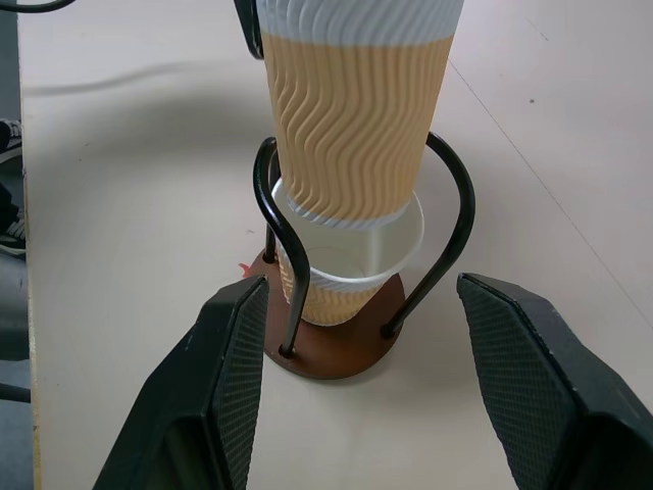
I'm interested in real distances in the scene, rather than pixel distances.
**Question:** How far off is pixel (x=583, y=461) from pixel (x=332, y=87)? Tell me briefly.
**Answer:** They're about 9.4cm apart.

**Question:** How far would I have to move to get from pixel (x=156, y=193) to pixel (x=133, y=316) in a straight line? Tell me briefly.
**Answer:** Roughly 9.2cm in a straight line.

**Question:** Give me the range from the camera to pixel (x=583, y=461). Tell me briefly.
**Answer:** Looks like 6.1cm.

**Question:** Depth-wise, which is further back, pixel (x=162, y=182) or pixel (x=332, y=87)? Tell me briefly.
**Answer:** Pixel (x=162, y=182), it's more distant.

